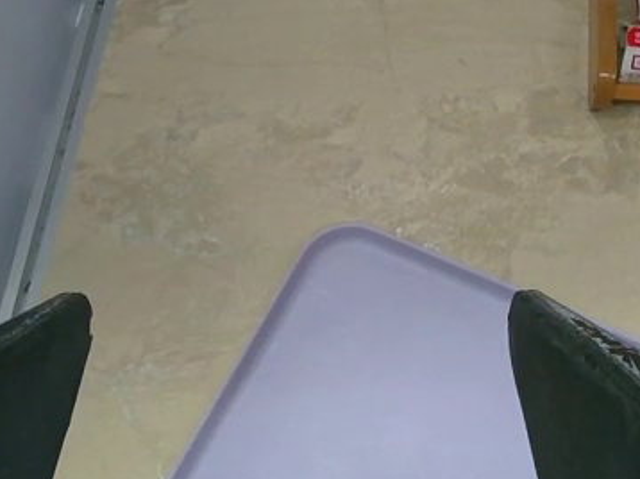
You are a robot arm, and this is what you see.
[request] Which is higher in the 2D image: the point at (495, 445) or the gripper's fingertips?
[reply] the gripper's fingertips
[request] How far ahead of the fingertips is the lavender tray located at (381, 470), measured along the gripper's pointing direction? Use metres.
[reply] ~0.058 m
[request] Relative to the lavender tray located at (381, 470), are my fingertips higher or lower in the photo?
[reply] higher
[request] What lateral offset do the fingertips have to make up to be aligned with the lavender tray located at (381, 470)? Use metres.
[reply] right 0.033 m
